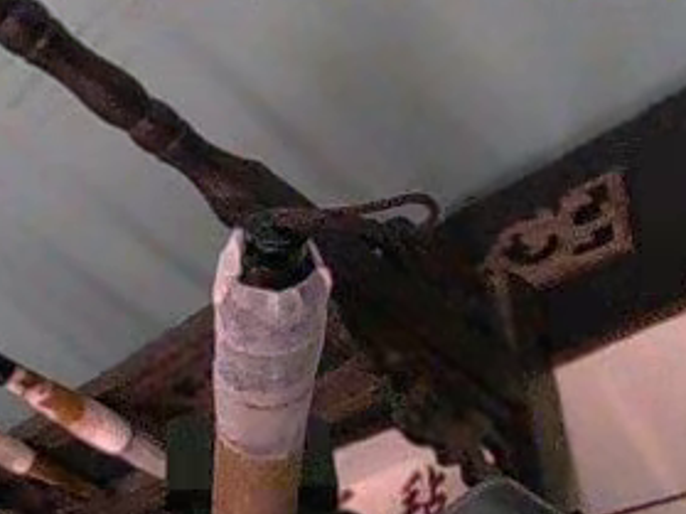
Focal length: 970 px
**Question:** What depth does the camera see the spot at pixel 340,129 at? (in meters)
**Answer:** That's 0.386 m.

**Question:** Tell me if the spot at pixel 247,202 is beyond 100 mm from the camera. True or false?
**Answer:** True.

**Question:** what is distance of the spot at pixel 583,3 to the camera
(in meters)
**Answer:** Approximately 0.337 m.

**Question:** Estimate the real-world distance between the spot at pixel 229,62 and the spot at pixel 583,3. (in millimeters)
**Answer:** Straight line: 128 mm.

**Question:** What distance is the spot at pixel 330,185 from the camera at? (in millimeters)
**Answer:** I'd estimate 411 mm.

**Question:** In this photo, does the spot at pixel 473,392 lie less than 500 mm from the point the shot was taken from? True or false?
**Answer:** True.

